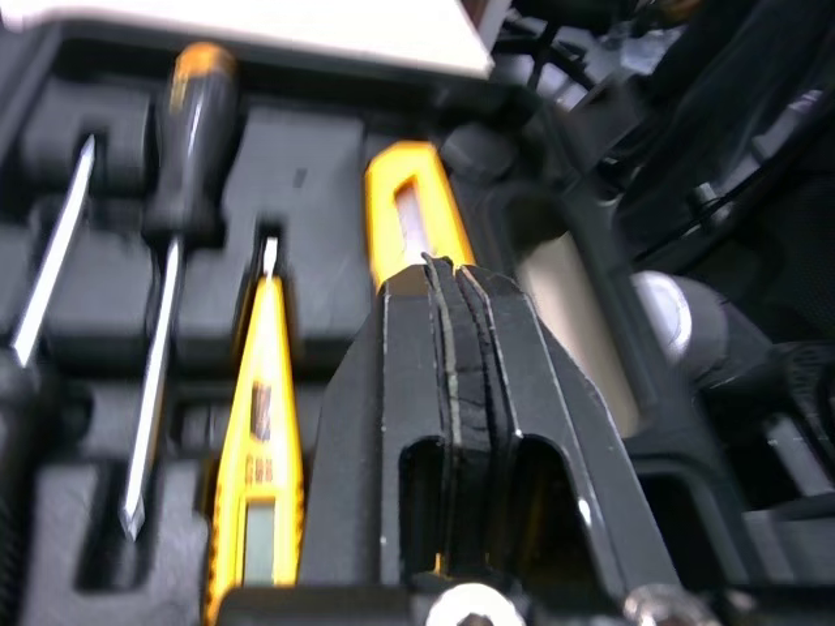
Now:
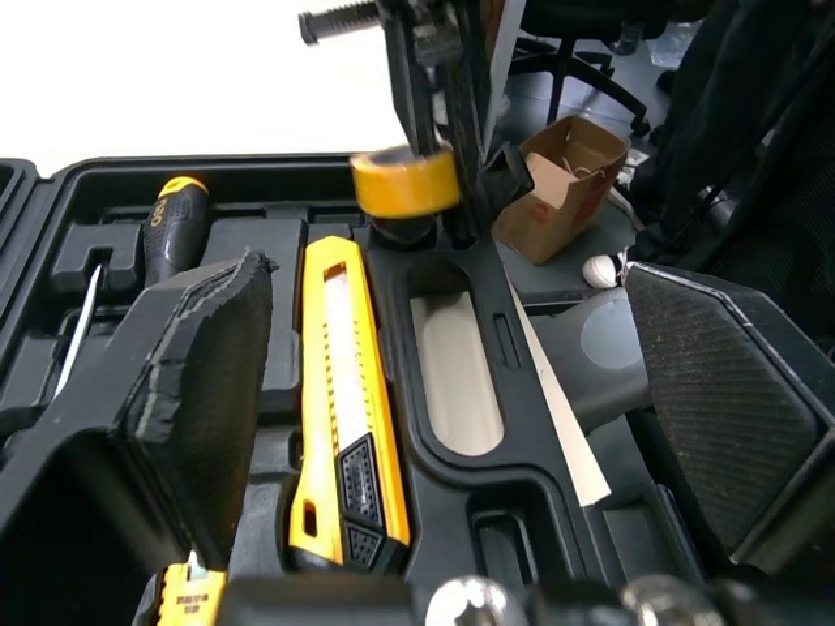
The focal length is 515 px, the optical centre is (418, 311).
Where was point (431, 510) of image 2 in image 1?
hidden
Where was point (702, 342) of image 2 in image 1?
on the gripper
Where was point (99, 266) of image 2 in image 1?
[93, 147]
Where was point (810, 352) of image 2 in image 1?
on the gripper
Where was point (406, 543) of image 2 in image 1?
hidden
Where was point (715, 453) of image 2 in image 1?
on the gripper
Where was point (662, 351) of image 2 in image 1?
on the gripper
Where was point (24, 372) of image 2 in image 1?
out of view
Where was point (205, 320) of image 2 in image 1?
on the gripper
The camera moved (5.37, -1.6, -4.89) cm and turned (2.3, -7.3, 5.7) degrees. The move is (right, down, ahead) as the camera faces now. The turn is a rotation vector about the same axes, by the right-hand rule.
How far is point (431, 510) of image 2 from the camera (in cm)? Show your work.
Match in image 1: hidden, so can't triangulate
Estimated depth: about 16.9 cm
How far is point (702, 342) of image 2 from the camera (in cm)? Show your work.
Match in image 1: it moves with the camera, so can't triangulate
Estimated depth: about 7.5 cm
